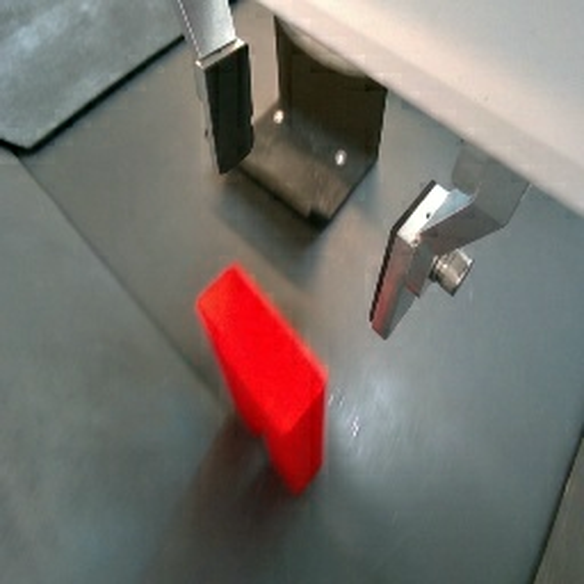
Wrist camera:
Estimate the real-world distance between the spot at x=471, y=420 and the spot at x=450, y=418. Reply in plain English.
The straight-line distance between the spot at x=471, y=420 and the spot at x=450, y=418 is 1.3 cm.

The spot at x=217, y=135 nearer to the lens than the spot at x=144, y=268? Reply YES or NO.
YES

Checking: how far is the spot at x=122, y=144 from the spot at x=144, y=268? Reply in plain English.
The direct distance between the spot at x=122, y=144 and the spot at x=144, y=268 works out to 13.5 cm.

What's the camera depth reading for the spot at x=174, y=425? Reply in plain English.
The camera sees the spot at x=174, y=425 at a depth of 20.8 cm.

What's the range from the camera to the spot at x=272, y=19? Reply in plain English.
The distance between the lens and the spot at x=272, y=19 is 46.3 cm.

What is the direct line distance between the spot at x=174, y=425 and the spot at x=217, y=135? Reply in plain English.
Measured point to point, the spot at x=174, y=425 and the spot at x=217, y=135 are 12.7 cm apart.

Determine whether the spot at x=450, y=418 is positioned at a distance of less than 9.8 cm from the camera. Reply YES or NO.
NO

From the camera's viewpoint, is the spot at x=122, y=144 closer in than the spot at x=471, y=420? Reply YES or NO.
NO

